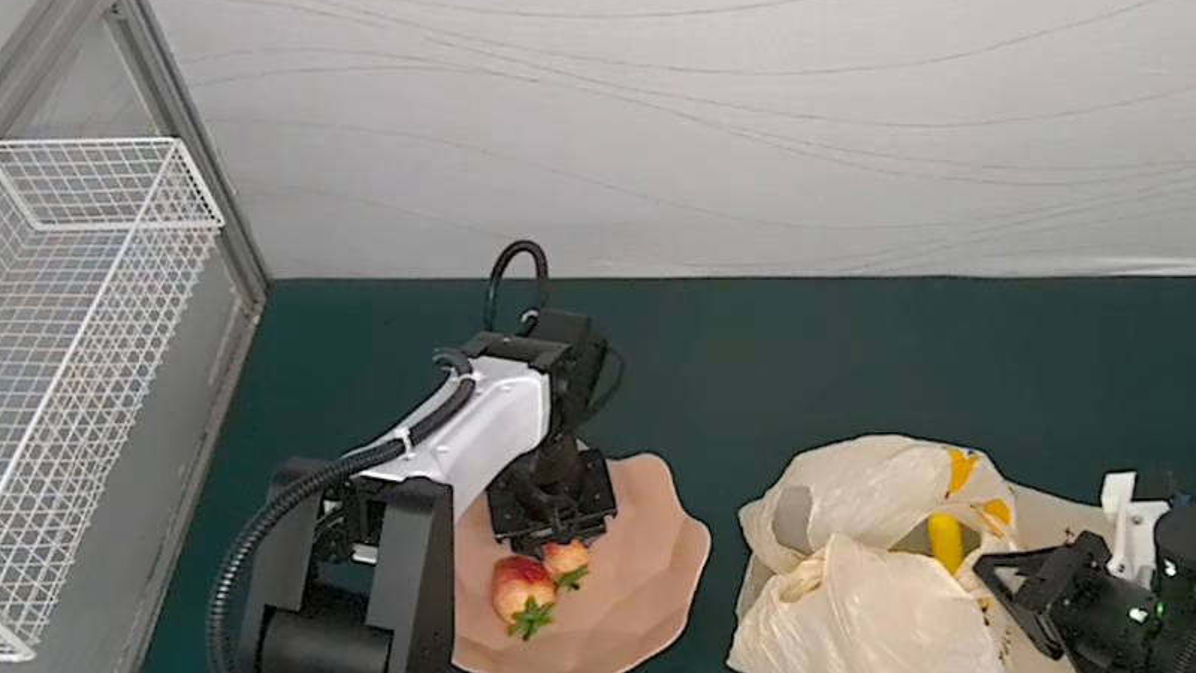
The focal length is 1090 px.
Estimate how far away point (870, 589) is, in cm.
76.2
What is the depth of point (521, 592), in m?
0.939
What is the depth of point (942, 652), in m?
0.777
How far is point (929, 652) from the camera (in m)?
0.777
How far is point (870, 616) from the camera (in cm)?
76.5
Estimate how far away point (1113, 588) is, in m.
0.699
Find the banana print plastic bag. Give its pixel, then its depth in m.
(867, 598), 0.764 m
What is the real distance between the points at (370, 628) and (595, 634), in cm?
42.6
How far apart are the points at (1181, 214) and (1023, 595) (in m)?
0.687
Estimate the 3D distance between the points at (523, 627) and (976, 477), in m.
0.404
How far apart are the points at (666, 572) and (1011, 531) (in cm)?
32.4
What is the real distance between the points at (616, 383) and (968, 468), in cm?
29.9
